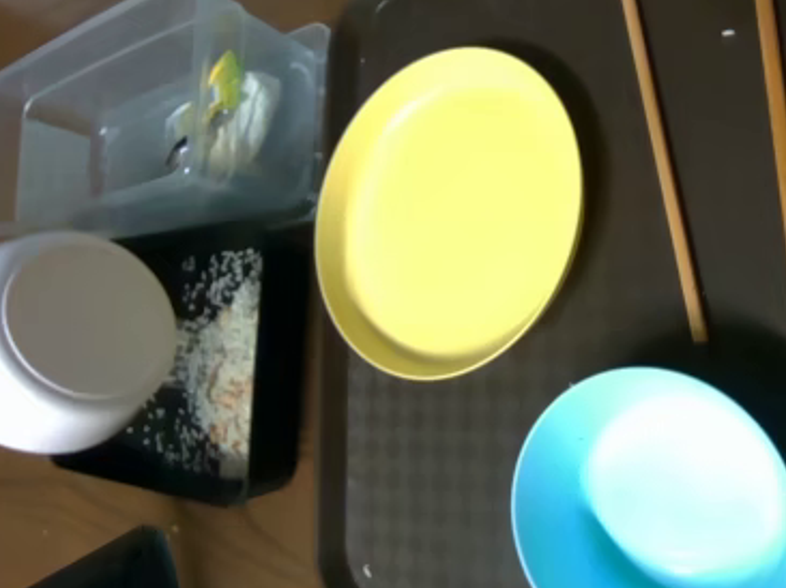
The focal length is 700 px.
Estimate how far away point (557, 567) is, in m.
0.31
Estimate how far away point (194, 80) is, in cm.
38.9
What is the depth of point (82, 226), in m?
0.51
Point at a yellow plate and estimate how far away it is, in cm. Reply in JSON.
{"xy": [449, 204], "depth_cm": 40.1}
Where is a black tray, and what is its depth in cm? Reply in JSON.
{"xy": [426, 580], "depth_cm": 39.0}
